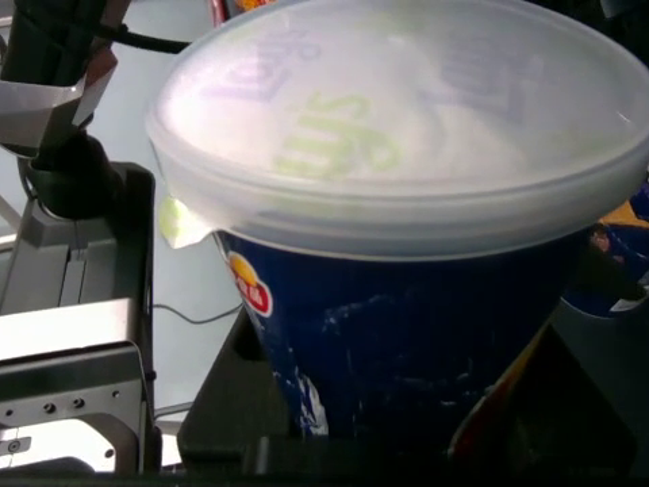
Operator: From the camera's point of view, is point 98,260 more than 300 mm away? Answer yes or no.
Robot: yes
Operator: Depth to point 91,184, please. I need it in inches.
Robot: Measured from the camera, point 91,184 is 19.7 in away.
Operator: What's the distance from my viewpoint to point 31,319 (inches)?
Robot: Relative to the camera, point 31,319 sits at a depth of 17.9 in.
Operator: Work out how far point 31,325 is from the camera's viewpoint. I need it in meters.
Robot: The depth of point 31,325 is 0.449 m.
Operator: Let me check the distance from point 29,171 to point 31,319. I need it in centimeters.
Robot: The Euclidean distance from point 29,171 to point 31,319 measures 15.4 cm.
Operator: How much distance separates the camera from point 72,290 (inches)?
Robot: The distance from the camera to point 72,290 is 18.6 in.
